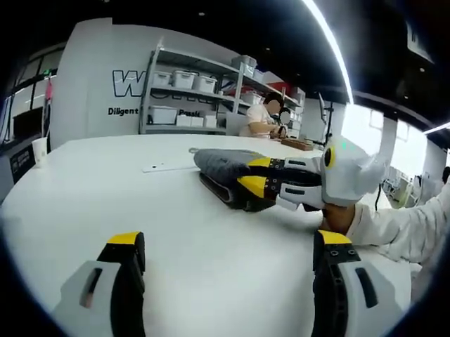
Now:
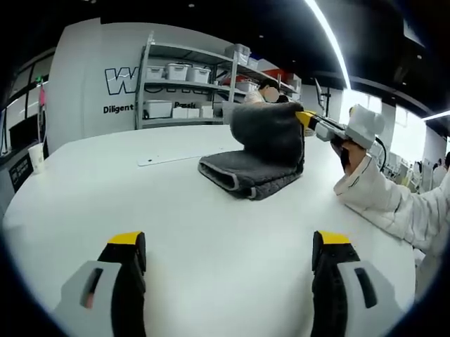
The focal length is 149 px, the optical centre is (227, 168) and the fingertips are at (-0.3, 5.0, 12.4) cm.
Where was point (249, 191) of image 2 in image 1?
[245, 203]
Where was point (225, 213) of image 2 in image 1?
[221, 223]
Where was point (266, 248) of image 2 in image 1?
[260, 258]
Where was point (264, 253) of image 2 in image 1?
[258, 262]
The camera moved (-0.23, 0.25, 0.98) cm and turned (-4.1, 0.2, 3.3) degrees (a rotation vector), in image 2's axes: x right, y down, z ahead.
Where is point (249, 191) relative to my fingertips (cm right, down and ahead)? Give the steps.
Same point in image 1: (245, 203)
Lens distortion: small
Without the rotation = (245, 203) rotated by (4.1, -0.2, -3.3) degrees = (246, 191)
Shift in x = 246 - 249 = -3 px, too small to triangulate
Depth ≈ 23.4 cm
Right of the camera ≈ 3.6 cm
Down from the camera ≈ 3.7 cm
From the fingertips = (right, down, depth) - fingertips = (3.6, 3.7, 23.4) - (-0.3, 5.0, 12.4) = (3.9, -1.3, 11.0) cm
Would closing now pinch that exact spot? no
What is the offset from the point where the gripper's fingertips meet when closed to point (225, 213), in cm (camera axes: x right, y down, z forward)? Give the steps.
Same point in image 1: (221, 223)
Lens distortion: small
Without the rotation = (221, 223) rotated by (4.1, -0.2, -3.3) degrees = (223, 211)
Shift in x = 223 - 225 = -2 px, too small to triangulate
Depth ≈ 19.1 cm
Right of the camera ≈ -0.3 cm
Down from the camera ≈ 6.0 cm
From the fingertips = (right, down, depth) - fingertips = (-0.3, 6.0, 19.1) - (-0.3, 5.0, 12.4) = (0.0, 1.0, 6.7) cm
Would closing now pinch that exact spot? no
